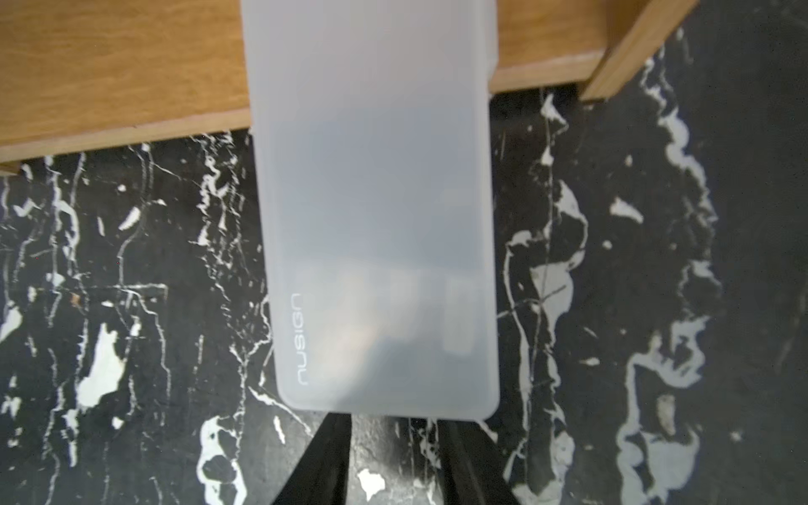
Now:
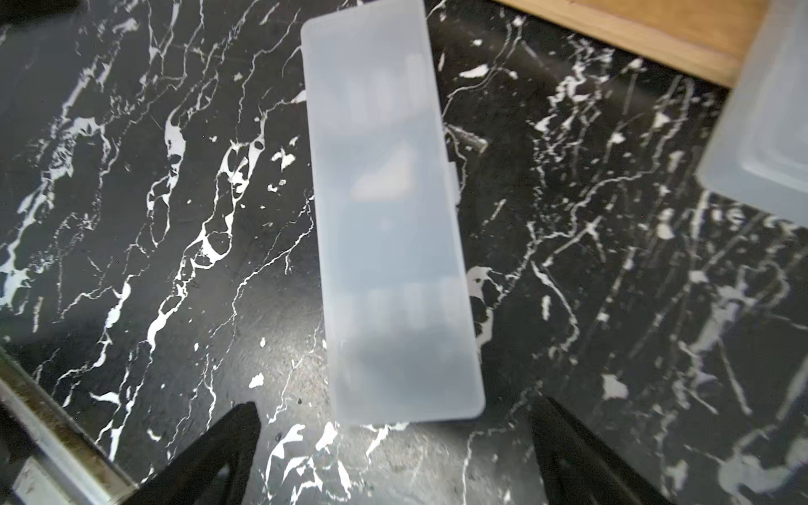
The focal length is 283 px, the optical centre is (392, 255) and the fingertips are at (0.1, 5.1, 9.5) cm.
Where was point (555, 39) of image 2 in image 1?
[181, 146]
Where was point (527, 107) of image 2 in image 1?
[184, 228]
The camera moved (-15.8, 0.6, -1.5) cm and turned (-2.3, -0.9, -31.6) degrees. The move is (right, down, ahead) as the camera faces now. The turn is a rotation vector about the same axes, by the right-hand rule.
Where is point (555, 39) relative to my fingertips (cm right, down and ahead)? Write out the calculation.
Same point in image 1: (181, 146)
Lens distortion: small
Without the rotation = (181, 146) rotated by (2.3, 0.9, 31.6) degrees = (275, 39)
Parallax in x = 275 − 555 = -280 px
Pixels from centre = 275 − 392 = -117 px
Depth = (focal length × move right − pixels from centre × move ahead) ÷ parallax = (283 × (-15.8) − (-117) × (-1.5)) ÷ (-280) = (-4471.4 − 175.5) ÷ (-280) = -4646.9 ÷ (-280) = 16.6 cm
Right of the camera ≈ 9.6 cm
Down from the camera ≈ -11.8 cm
From the fingertips = (right, down, depth) − fingertips = (9.6, -11.8, 16.6) − (0.1, 5.1, 9.5) = (9.5, -16.9, 7.1) cm
If I closed now, would that point be between the fingertips? no
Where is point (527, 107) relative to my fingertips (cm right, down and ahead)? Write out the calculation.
Same point in image 1: (184, 228)
Lens distortion: small
Without the rotation = (184, 228) rotated by (2.3, 0.9, 31.6) degrees = (236, 113)
Parallax in x = 236 − 527 = -291 px
Pixels from centre = 236 − 392 = -156 px
Depth = (focal length × move right − pixels from centre × move ahead) ÷ parallax = (283 × (-15.8) − (-156) × (-1.5)) ÷ (-291) = (-4471.4 − 234) ÷ (-291) = -4705.4 ÷ (-291) = 16.2 cm
Right of the camera ≈ 7.7 cm
Down from the camera ≈ -7.9 cm
From the fingertips = (right, down, depth) − fingertips = (7.7, -7.9, 16.2) − (0.1, 5.1, 9.5) = (7.6, -13.0, 6.7) cm
If I closed now, would that point be between the fingertips? no
